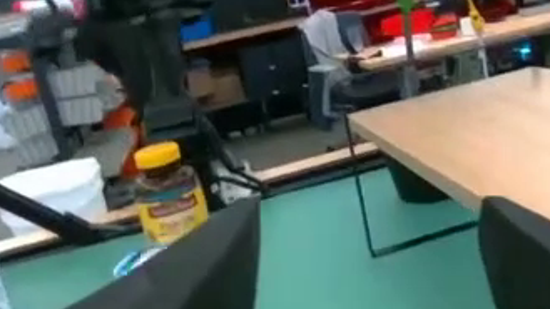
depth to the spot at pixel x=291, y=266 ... 0.6 m.
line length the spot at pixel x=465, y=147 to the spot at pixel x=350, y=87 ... 3.1 m.
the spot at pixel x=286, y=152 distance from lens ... 3.4 m.
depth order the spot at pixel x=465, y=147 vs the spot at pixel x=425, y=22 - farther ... The spot at pixel x=425, y=22.
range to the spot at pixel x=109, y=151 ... 2.9 m.
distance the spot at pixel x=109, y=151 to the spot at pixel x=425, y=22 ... 1.8 m.
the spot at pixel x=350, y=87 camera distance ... 3.4 m.
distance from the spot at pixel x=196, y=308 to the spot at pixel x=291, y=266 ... 0.5 m.
